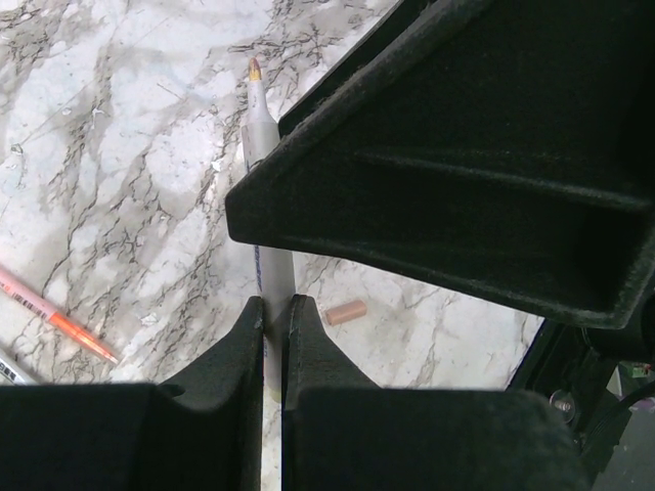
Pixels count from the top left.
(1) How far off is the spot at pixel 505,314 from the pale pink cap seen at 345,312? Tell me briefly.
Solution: Estimated: 15.7 centimeters.
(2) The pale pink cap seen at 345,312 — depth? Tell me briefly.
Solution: Somewhere near 34.4 centimeters.
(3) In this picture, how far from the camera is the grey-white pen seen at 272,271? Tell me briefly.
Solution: That's 13.5 centimeters.
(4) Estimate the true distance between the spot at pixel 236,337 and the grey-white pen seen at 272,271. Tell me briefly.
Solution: About 3.5 centimeters.
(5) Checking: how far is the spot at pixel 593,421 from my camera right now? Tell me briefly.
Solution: Roughly 41.8 centimeters.
